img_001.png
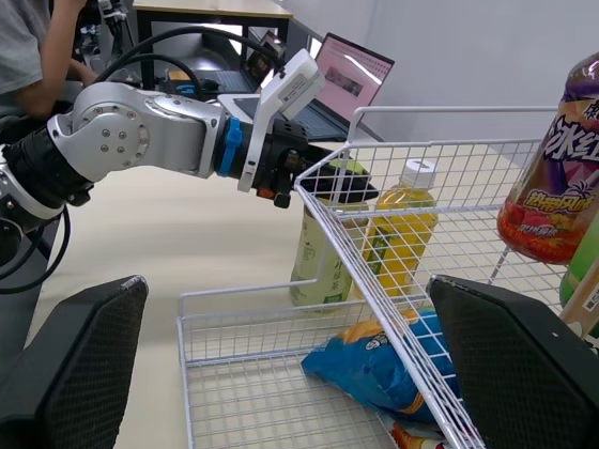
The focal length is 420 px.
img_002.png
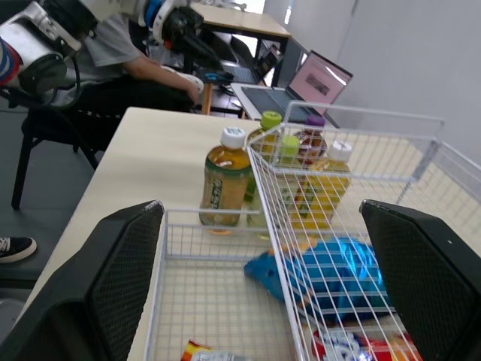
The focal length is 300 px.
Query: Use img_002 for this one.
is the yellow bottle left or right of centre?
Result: Right
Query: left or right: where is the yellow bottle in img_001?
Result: Right
